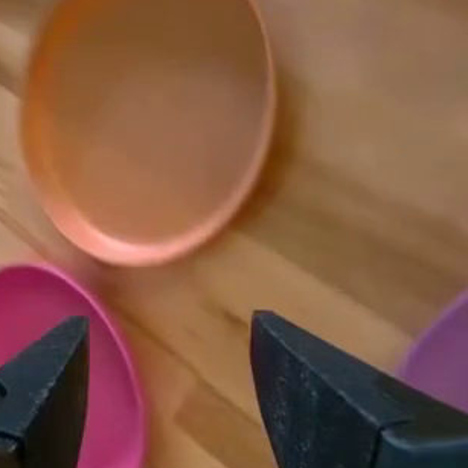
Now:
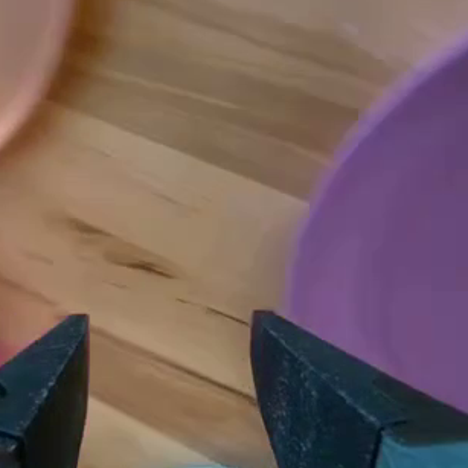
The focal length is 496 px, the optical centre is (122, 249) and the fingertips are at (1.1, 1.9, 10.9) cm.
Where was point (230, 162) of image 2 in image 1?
[357, 296]
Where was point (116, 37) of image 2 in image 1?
[287, 194]
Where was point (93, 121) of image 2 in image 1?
[259, 247]
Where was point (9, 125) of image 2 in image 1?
[199, 237]
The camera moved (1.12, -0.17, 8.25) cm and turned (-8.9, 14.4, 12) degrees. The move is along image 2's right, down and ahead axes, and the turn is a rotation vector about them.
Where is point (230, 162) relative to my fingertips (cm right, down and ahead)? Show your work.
Match in image 1: (357, 296)
Lens distortion: small
Without the rotation = (357, 296) rotated by (8.9, -14.4, -12) degrees = (216, 185)
Shift in y = 185 - 162 = 23 px
Pixels from centre = 185 - 249 = -64 px
Depth = (focal length × move down - pixels from centre × move ahead) / shift = (496 × (-0.17) - (-64) × 8.25) / 23 = (-84.32 - (-528)) / 23 = 443.68 / 23 = 19.3 cm
Right of the camera = (x - centre x) × depth / focal length = (230 - 122) × 19.3 / 496 = 4.2 cm
Down from the camera = (y - centre y) × depth / focal length = (162 - 249) × 19.3 / 496 = -3.4 cm
Offset = (right, down, depth) - fingertips = (4.2, -3.4, 19.3) - (1.1, 1.9, 10.9) = (3.1, -5.3, 8.4) cm
If I closed now, would that point be between the fingertips? no
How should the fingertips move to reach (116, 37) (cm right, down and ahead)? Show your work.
Match in image 1: (287, 194)
Lens distortion: small
Without the rotation = (287, 194) rotated by (8.9, -14.4, -12) degrees = (138, 98)
Shift in y = 98 - 37 = 61 px
Pixels from centre = 98 - 249 = -151 px
Depth = (focal length × move down - pixels from centre × move ahead) / shift = (496 × (-0.17) - (-151) × 8.25) / 61 = (-84.32 - (-1245.75)) / 61 = 1161.43 / 61 = 19.0 cm
Right of the camera = (x - centre x) × depth / focal length = (116 - 122) × 19.0 / 496 = -0.2 cm
Down from the camera = (y - centre y) × depth / focal length = (37 - 249) × 19.0 / 496 = -8.1 cm
Offset = (right, down, depth) - fingertips = (-0.2, -8.1, 19.0) - (1.1, 1.9, 10.9) = (-1.3, -10.0, 8.1) cm
If I closed now, would that point be between the fingertips? no
